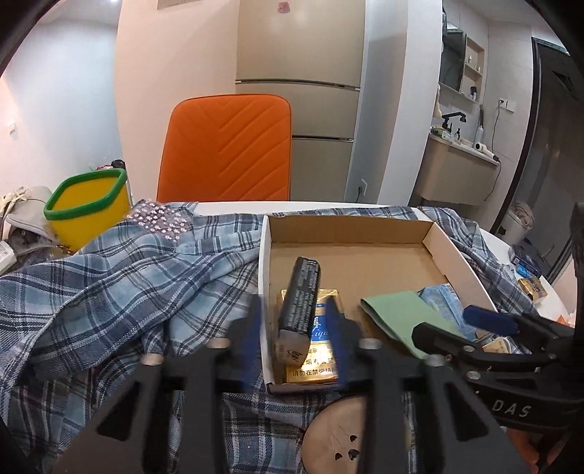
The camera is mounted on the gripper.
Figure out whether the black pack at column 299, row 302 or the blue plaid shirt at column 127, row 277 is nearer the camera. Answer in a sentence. The black pack is closest.
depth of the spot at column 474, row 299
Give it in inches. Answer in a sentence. The camera is 7.5 in from the spot at column 474, row 299.
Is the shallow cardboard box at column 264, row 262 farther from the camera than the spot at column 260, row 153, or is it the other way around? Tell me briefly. Farther: the spot at column 260, row 153
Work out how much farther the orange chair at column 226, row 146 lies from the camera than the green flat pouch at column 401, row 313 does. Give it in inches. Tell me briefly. About 12.1 in.
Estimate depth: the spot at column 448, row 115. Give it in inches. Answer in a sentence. The spot at column 448, row 115 sits about 45.8 in away.
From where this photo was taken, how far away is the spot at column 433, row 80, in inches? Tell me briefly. Looks like 29.8 in.
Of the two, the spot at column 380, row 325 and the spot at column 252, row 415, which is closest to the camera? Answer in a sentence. The spot at column 252, row 415 sits closer.
